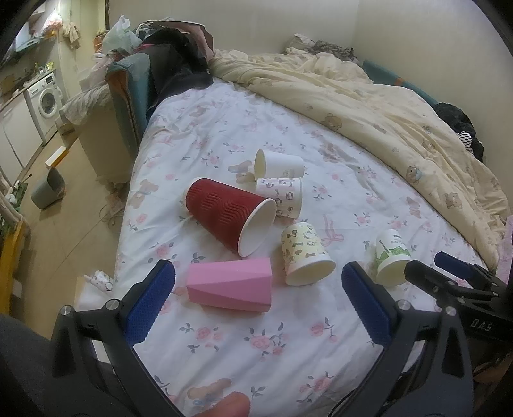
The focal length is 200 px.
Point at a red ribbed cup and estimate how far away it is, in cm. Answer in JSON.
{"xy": [221, 207], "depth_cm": 25.0}
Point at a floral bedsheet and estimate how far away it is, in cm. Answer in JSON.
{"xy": [294, 358], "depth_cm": 18.7}
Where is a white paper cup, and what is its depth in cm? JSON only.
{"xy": [308, 262], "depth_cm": 22.1}
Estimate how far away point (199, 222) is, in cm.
29.9
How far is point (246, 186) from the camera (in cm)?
36.8
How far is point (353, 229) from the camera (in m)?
0.336
